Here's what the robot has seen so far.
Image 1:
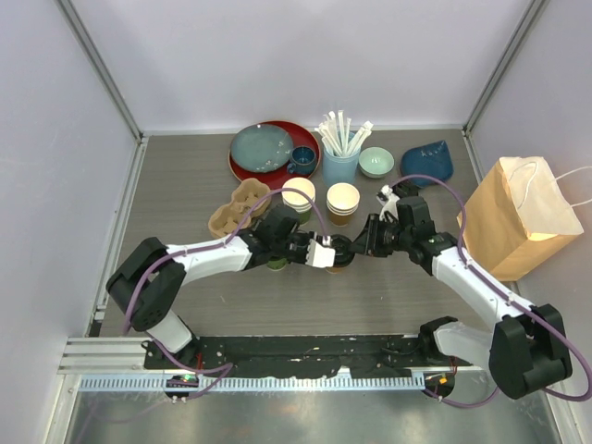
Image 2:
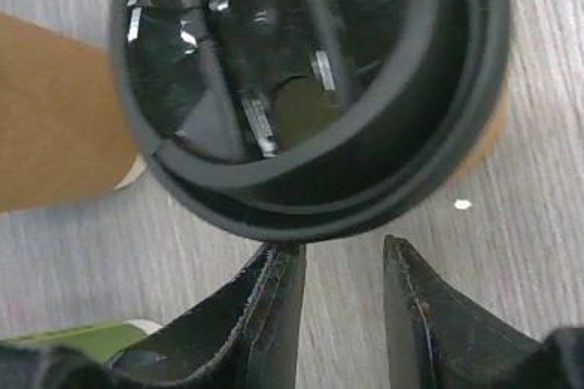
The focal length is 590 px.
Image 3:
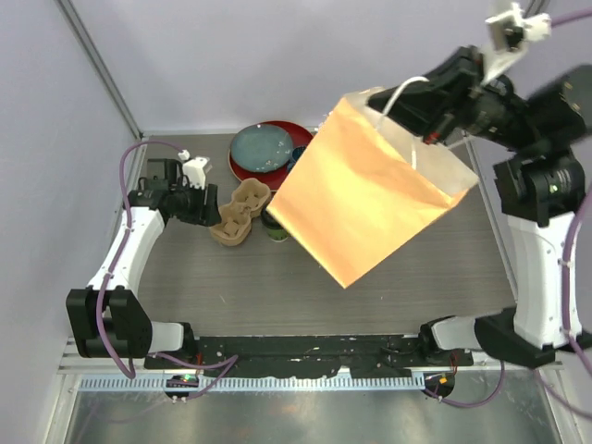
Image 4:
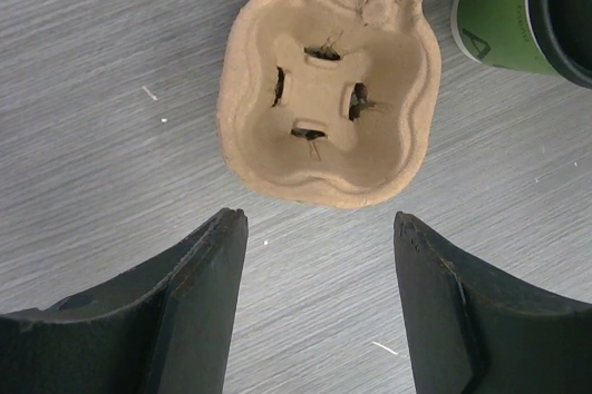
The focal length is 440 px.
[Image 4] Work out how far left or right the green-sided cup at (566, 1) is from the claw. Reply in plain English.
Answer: 10.3cm to the right to line up with the green-sided cup at (566, 1).
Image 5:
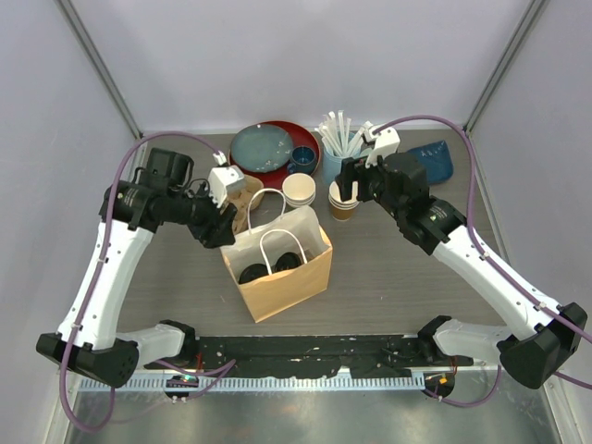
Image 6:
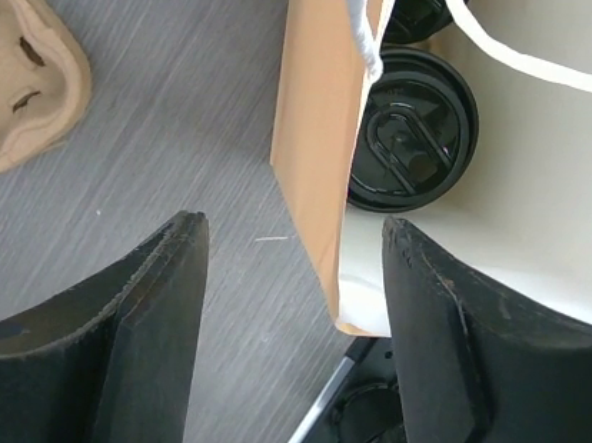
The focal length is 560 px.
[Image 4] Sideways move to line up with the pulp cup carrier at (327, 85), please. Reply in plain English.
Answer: Something like 0.4cm to the right.
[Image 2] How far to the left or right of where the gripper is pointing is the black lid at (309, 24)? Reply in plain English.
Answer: Maybe 0.5cm to the left.
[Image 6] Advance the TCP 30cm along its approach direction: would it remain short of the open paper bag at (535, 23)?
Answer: No
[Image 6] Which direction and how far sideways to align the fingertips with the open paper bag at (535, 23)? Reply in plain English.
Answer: Close to 11.9cm to the right.
